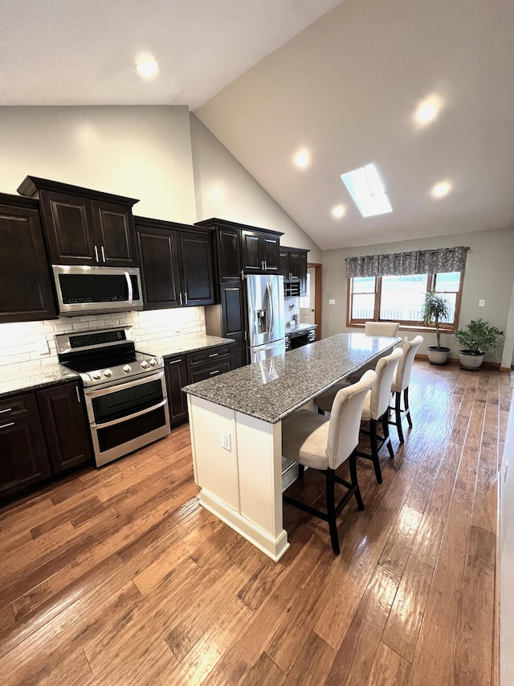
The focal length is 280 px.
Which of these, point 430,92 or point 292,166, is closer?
point 430,92

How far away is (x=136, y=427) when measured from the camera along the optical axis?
269 centimetres

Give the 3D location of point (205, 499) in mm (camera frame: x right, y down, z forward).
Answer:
(-375, 1126, 1994)

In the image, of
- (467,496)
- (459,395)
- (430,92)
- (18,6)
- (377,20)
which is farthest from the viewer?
(459,395)

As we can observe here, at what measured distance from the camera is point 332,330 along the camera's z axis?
7.23 meters

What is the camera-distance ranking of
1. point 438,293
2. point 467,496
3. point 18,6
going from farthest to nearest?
point 438,293
point 467,496
point 18,6

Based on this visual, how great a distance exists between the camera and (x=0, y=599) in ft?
4.79

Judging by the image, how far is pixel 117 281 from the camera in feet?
8.79

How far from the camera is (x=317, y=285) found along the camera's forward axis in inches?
282

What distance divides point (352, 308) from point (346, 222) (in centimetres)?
208

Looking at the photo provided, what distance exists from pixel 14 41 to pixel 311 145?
3.39 m

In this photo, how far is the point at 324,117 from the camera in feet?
11.5

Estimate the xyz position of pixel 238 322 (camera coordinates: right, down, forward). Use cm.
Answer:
(-26, -30, 395)

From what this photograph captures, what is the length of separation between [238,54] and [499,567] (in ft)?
14.5

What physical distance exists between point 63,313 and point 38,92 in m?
1.78

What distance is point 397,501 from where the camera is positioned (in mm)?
2025

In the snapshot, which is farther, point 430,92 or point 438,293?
point 438,293

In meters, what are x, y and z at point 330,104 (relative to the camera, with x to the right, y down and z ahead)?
(0.89, -2.90, 3.35)

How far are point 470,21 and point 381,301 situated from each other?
454 centimetres

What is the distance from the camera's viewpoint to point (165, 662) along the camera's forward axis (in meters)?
1.17

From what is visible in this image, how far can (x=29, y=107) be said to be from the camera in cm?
239

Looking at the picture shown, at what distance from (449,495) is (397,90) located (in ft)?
13.2

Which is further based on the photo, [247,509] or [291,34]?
[291,34]
